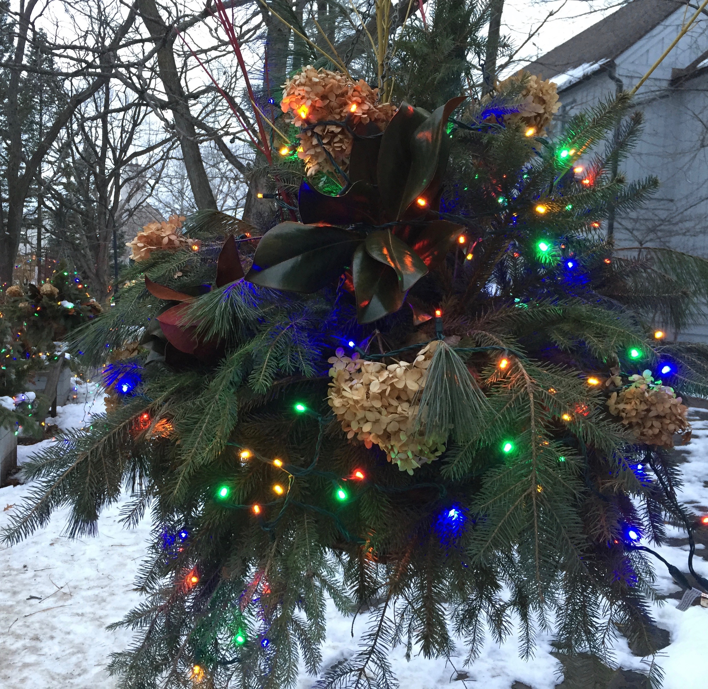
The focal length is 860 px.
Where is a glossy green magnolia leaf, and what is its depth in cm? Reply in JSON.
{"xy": [428, 156], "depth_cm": 89.3}
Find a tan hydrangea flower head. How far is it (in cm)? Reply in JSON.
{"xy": [382, 404], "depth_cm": 86.7}
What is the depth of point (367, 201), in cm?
92.4
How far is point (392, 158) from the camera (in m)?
0.92
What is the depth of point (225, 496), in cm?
97.8
